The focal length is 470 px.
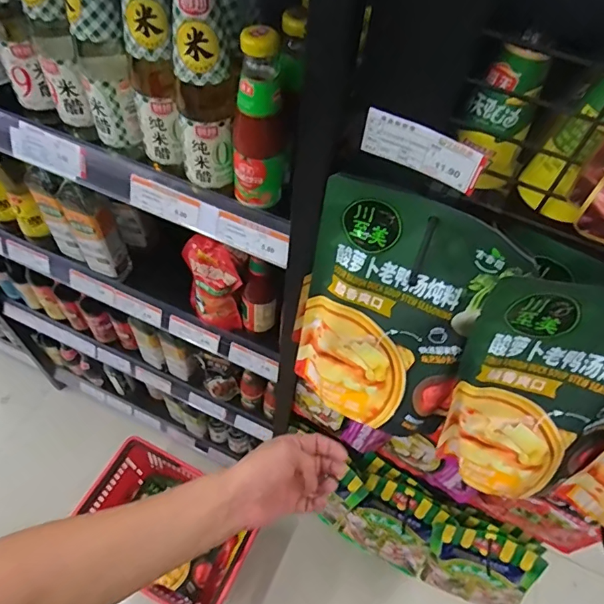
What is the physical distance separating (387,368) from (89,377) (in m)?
1.096

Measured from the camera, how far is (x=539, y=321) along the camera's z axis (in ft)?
1.230

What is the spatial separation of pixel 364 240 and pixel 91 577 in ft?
1.190

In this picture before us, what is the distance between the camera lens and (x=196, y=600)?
3.591 feet

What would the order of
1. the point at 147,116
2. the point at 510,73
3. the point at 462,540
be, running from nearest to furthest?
1. the point at 510,73
2. the point at 147,116
3. the point at 462,540

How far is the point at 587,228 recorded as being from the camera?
0.280m

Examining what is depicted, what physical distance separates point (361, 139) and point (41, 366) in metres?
1.380

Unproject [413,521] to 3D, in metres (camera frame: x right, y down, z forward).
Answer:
(0.205, 0.402, 0.857)

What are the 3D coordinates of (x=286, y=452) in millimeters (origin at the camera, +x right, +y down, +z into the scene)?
(-16, 153, 474)

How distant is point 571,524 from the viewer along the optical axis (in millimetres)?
670

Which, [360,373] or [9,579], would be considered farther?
[360,373]

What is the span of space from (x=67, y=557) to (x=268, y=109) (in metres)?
0.415

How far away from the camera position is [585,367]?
392 millimetres

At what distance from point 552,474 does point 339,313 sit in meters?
0.259

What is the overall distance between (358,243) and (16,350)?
1347 mm

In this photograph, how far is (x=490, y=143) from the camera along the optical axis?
1.158 feet

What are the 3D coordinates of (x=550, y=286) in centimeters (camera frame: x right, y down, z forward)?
(18.4, -1.2, 34.6)

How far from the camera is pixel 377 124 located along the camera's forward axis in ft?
1.176

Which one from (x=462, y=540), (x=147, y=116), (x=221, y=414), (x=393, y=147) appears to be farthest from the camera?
(x=221, y=414)

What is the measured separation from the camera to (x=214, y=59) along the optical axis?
1.349ft

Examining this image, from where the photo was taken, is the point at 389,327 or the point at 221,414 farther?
the point at 221,414

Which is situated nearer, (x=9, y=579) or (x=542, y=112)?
(x=9, y=579)

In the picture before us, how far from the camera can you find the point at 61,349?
128.3 centimetres
